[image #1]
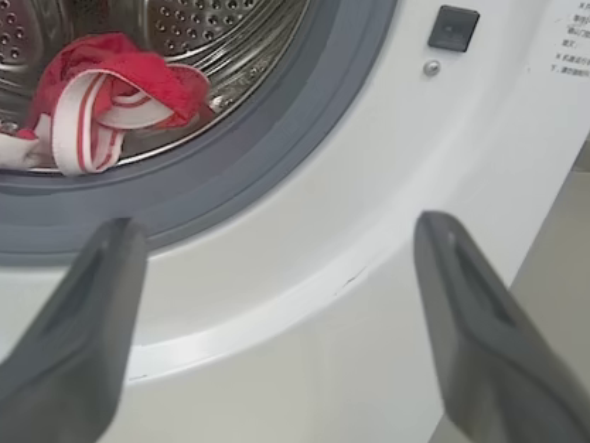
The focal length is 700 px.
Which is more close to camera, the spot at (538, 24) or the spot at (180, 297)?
the spot at (538, 24)

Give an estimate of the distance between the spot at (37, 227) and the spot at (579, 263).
~90 cm

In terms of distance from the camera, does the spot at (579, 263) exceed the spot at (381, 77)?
yep

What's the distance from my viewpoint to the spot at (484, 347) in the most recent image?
~8 cm

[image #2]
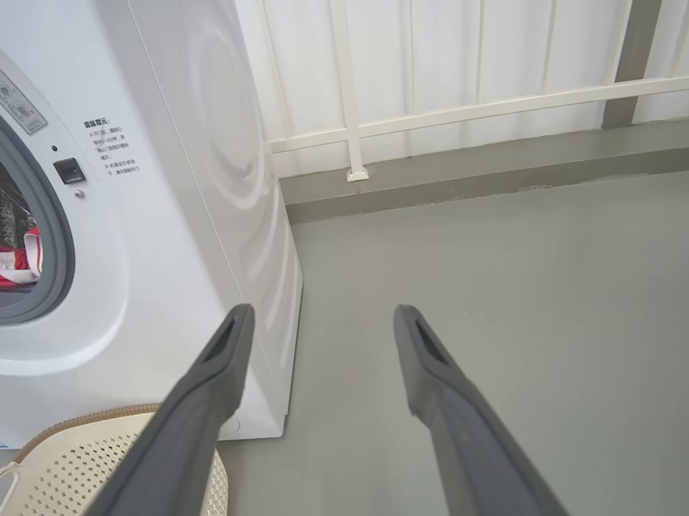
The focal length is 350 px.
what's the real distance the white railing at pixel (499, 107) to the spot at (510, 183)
~23 cm

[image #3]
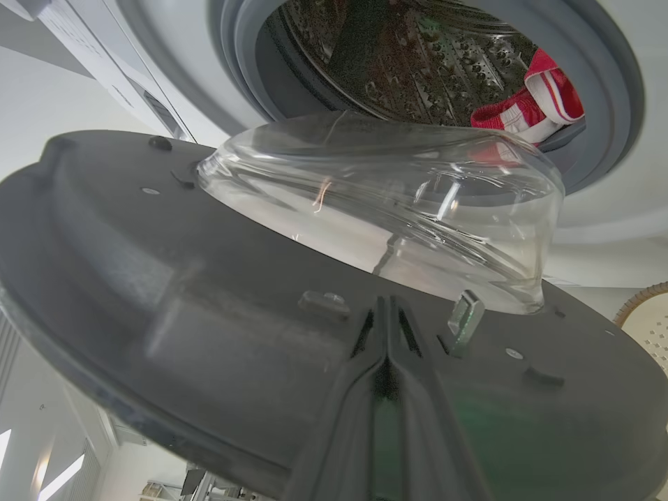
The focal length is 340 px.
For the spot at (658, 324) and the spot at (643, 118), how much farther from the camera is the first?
~17 cm

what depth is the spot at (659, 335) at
~34 cm

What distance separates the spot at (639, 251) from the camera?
~33 cm

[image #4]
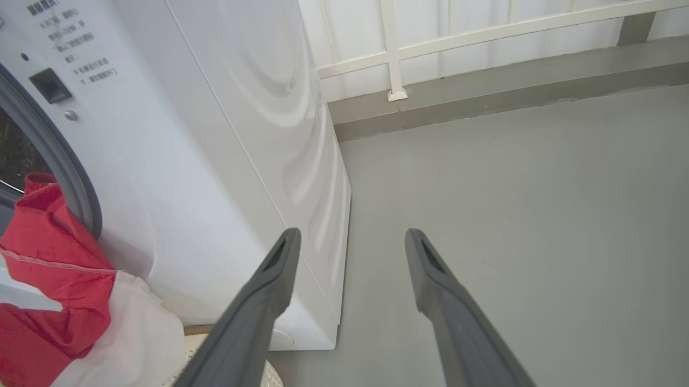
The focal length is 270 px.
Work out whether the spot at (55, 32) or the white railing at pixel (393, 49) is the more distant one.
the white railing at pixel (393, 49)

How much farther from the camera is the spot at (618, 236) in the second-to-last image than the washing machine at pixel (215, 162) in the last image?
11 cm

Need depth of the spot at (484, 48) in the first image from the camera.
~34 cm

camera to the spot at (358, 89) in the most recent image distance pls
~100 cm

